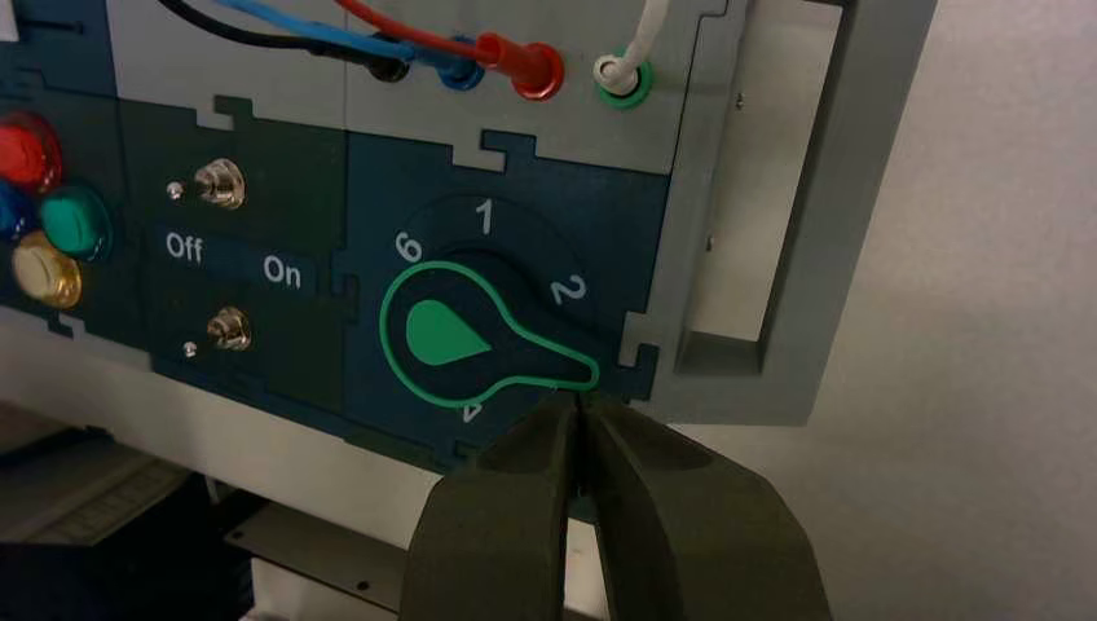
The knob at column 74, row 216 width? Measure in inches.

Around 1.1 inches across.

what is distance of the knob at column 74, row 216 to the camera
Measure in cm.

Depth: 21.0 centimeters.

